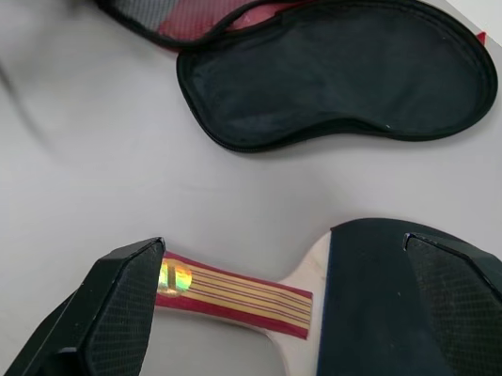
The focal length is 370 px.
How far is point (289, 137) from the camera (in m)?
0.257
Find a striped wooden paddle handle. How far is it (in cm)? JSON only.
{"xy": [195, 287], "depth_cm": 18.5}
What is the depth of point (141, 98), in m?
0.257
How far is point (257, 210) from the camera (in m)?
0.229
